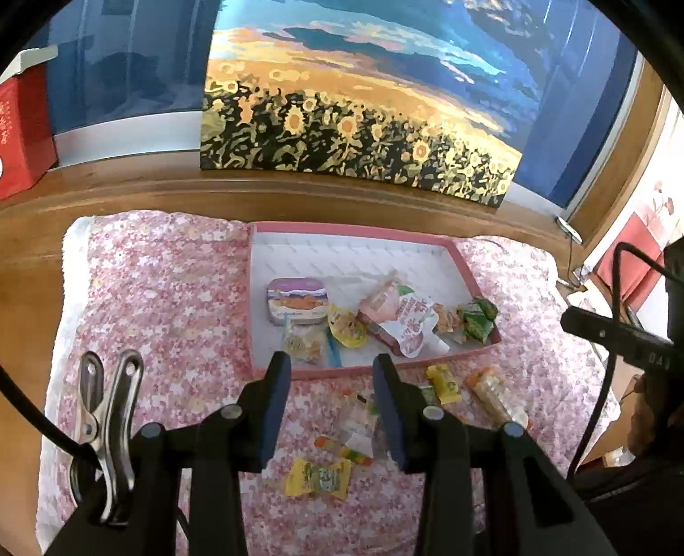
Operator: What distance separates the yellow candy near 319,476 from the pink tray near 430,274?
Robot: 11 inches
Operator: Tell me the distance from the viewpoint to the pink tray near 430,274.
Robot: 14 inches
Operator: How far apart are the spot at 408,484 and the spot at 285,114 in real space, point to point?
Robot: 15 inches
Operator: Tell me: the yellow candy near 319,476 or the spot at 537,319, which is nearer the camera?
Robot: the yellow candy near 319,476
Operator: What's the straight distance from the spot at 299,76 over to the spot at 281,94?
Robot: 1 inch
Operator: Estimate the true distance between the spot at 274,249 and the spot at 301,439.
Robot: 8 inches
